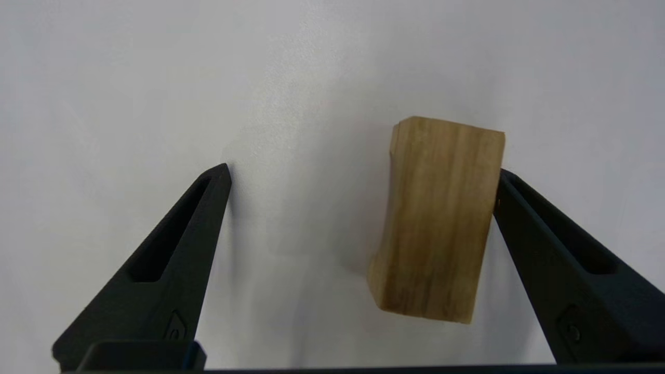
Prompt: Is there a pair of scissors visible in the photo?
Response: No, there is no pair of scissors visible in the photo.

Prompt: I need the actual distance from the point seen at [439, 218] to the spot at pixel [94, 25], not the on-screen one. Report lengths in centimetres. Reply in plain English.
Response: Straight-line distance, the point seen at [439, 218] to the spot at pixel [94, 25]: 12.6 centimetres.

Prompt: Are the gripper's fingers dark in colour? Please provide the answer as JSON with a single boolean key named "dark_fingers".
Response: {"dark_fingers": true}

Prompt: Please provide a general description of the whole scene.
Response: A single light brown wooden block with visible grain rests on a plain, pale surface. Two black gripper fingers extend into view from the lower left and lower right, and the block is situated between them, close to the right finger.

Prompt: How far off is the point seen at [439, 218] from whoever took this picture? Report lengths in centimetres. Use a full sentence.
Response: From the lens, the point seen at [439, 218] is about 9.8 centimetres away.

